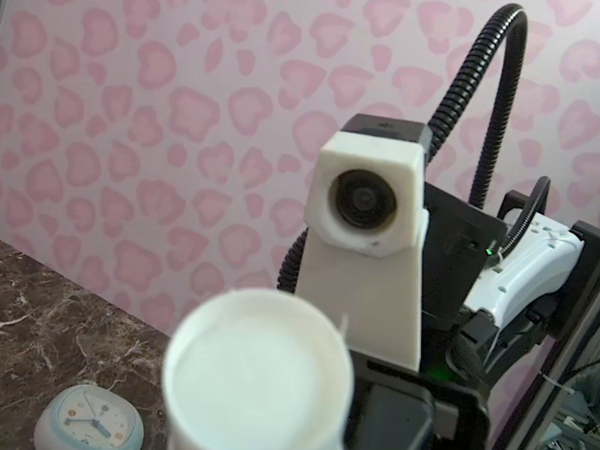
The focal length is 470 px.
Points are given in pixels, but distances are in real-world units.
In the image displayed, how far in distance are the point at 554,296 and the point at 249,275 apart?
0.467m

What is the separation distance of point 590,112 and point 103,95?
0.731 meters

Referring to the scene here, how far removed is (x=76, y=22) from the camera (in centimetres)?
72.8

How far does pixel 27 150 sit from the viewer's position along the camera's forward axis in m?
0.776

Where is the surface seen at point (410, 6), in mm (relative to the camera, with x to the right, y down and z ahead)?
(155, -299, 692)

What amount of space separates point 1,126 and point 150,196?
29.2 centimetres

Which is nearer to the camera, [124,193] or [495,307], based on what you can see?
[495,307]

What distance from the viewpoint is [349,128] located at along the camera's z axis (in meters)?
0.168

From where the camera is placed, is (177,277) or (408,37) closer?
(408,37)

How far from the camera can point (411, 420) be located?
5.98 inches

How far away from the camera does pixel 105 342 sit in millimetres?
652

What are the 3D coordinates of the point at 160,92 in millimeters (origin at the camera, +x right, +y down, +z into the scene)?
(-232, -203, 741)

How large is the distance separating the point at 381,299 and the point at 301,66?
59.7cm

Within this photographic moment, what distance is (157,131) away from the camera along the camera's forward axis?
2.474ft

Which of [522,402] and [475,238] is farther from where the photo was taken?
[522,402]

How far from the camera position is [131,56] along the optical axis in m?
0.733

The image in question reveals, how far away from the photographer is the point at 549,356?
0.735m
